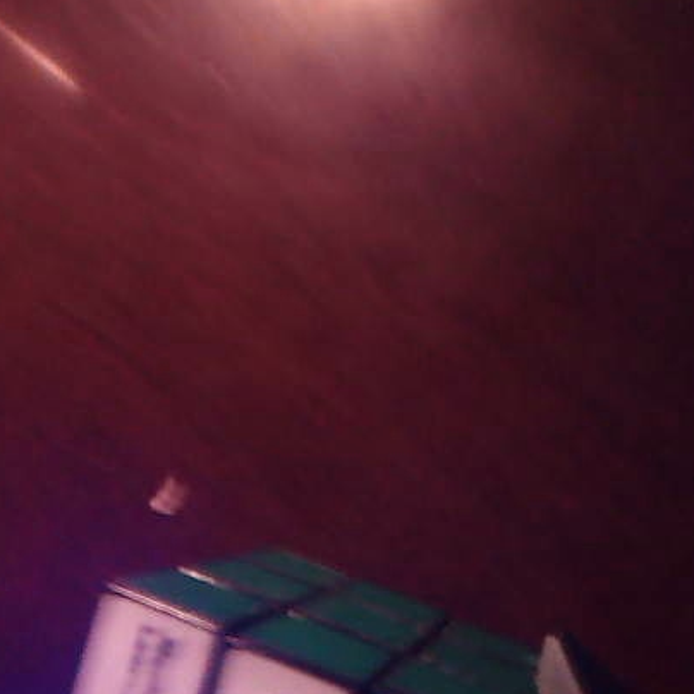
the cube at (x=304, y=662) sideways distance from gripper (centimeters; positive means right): 0.8
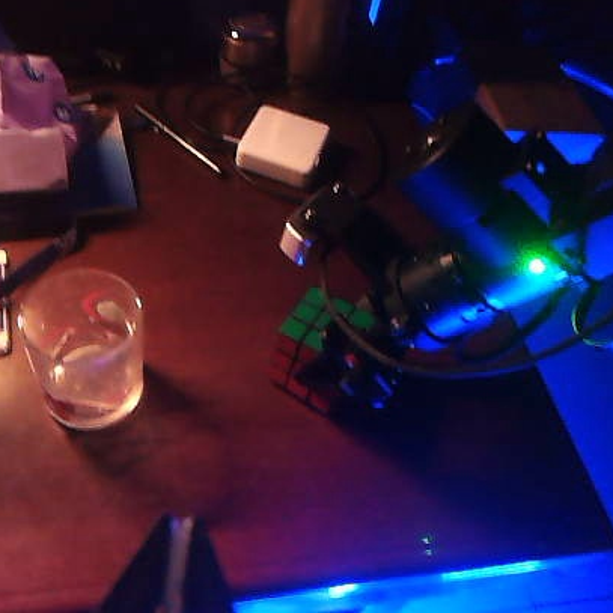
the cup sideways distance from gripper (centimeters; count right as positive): -10.1
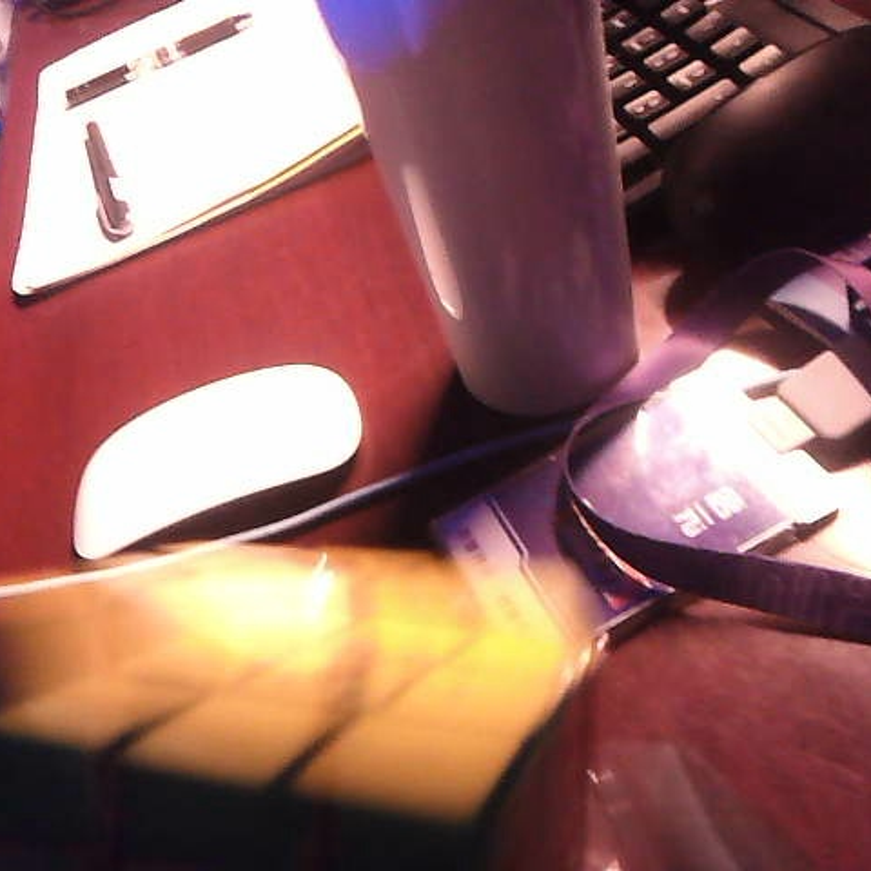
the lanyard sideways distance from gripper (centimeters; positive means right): 8.8
